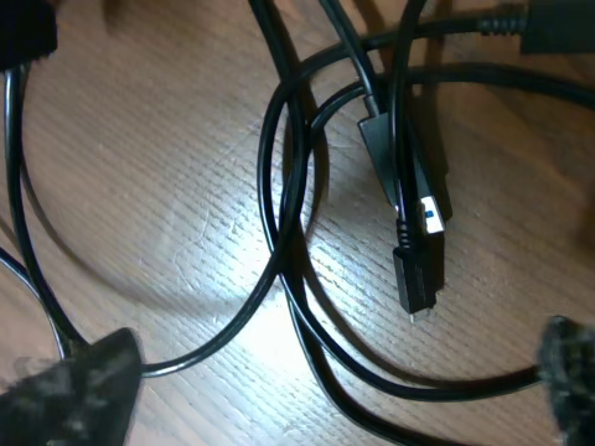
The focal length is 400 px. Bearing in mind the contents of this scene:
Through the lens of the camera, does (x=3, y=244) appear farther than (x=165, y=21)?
Yes

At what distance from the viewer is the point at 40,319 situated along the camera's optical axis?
7.98 inches

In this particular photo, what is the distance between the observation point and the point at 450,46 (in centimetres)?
10.8

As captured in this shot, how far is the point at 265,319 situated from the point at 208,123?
75mm

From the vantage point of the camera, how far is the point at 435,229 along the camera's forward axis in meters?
0.118

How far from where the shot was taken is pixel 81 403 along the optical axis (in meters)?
0.077

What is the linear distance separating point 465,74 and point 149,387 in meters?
0.181

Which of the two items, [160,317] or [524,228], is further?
[160,317]

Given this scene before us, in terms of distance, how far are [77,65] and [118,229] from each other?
64 mm

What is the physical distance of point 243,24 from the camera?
12.8 centimetres

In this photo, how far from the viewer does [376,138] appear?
0.369 ft

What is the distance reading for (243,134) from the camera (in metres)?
0.138

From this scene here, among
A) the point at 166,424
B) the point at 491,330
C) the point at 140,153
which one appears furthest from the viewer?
the point at 166,424

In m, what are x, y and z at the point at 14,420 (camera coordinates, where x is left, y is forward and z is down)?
(0.043, 0.065, 0.030)

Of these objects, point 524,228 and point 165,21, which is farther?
point 165,21

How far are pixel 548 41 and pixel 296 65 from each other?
2.75 inches

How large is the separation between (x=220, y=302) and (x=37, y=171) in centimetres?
9.7

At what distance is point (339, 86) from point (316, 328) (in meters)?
0.083

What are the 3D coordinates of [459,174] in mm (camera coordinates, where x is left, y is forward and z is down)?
(-48, 116, -15)

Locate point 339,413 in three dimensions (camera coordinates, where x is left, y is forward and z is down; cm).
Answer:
(-1.6, 15.4, 7.3)

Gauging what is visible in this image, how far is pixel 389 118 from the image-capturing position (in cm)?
10.8

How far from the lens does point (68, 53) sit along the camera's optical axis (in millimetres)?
156

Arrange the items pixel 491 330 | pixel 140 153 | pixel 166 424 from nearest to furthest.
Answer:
pixel 491 330 → pixel 140 153 → pixel 166 424
